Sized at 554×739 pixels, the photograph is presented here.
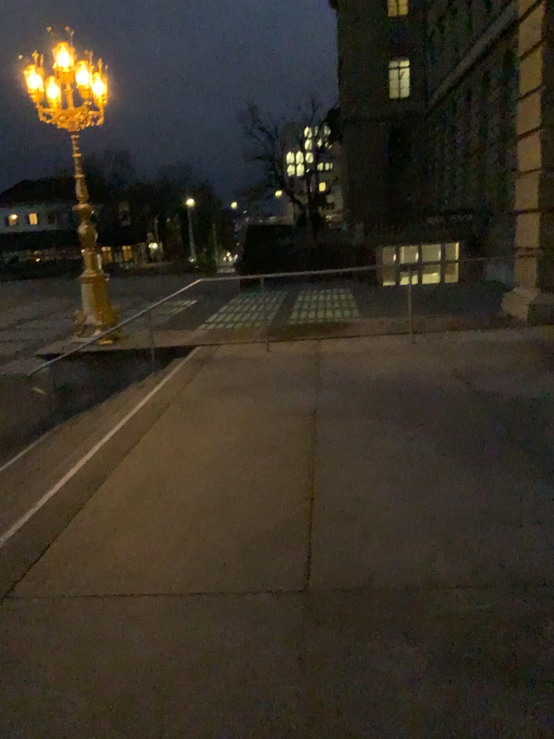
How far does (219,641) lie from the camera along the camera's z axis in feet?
7.86

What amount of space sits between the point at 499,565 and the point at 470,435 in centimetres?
173

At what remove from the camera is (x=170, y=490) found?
12.6 ft

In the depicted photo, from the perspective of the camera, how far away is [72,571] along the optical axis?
2992mm

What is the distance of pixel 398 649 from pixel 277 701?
1.63 feet

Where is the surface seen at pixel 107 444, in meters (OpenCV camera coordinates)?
(-1.36, 0.67, 4.96)

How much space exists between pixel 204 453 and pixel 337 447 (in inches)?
37.6

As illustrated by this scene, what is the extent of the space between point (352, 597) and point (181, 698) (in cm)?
83

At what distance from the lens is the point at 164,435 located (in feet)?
16.1

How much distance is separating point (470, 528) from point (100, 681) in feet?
6.12

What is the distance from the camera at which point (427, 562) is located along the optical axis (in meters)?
2.83

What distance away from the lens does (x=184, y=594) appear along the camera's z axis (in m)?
2.73

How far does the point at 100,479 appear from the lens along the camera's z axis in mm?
4137

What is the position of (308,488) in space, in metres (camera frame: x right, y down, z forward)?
(0.20, 0.77, 3.76)

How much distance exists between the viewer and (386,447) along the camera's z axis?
14.2 ft

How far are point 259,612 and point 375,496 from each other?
1.22 m

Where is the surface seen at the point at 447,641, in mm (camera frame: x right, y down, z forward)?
(639, 1041, 2293)

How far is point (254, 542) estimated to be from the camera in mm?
3152
